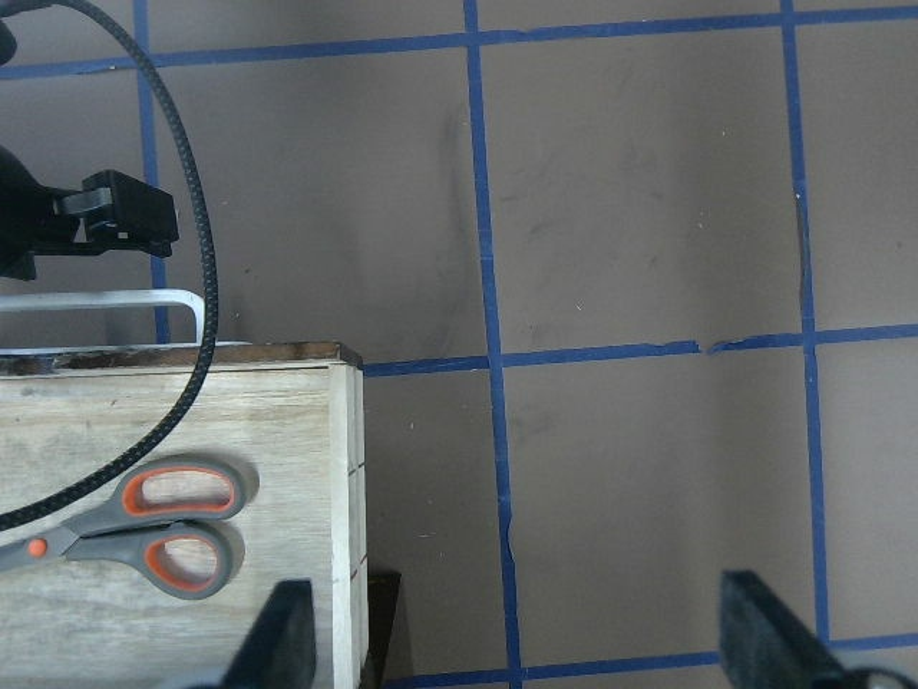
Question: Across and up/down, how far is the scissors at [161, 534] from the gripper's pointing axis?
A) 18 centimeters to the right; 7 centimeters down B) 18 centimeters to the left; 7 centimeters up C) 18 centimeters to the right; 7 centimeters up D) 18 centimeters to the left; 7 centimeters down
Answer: D

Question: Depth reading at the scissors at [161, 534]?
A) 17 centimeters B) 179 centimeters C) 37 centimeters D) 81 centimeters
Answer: C

